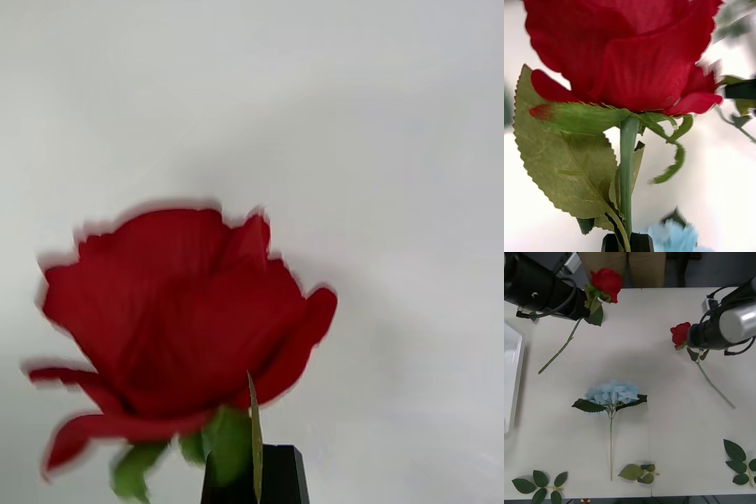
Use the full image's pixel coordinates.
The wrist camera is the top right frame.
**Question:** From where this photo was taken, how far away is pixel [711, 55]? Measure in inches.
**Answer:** 19.5

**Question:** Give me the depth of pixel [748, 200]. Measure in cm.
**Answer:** 48.2

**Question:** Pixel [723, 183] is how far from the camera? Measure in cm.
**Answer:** 45.3

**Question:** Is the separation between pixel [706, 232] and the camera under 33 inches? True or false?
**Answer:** true

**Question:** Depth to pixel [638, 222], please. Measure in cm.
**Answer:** 34.7

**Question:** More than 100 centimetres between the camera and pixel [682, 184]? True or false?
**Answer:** false

